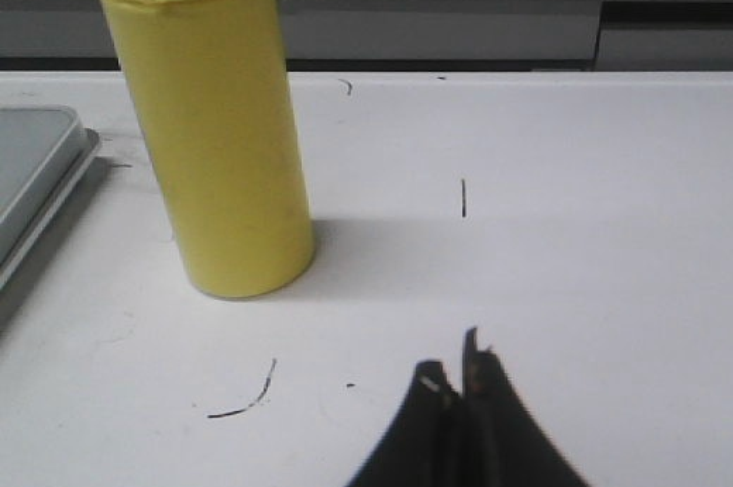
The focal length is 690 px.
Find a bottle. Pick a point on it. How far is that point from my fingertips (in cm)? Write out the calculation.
Where the fingertips would meet: pixel (464, 412), depth ≈ 11.7 cm
Bottle: pixel (212, 111), depth ≈ 26.7 cm
Forward = object depth − fingertip depth = 26.7 − 11.7 = 15.0 cm
Right of the fingertips ≈ -9.3 cm
Down from the fingertips ≈ -7.4 cm
Straight-line distance = √(forward² + right² + down²) = √(15.0² + (-9.3)² + (-7.4)²) = 19.1 cm
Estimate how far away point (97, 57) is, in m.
0.524
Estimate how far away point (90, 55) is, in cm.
52.3
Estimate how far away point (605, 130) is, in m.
0.459
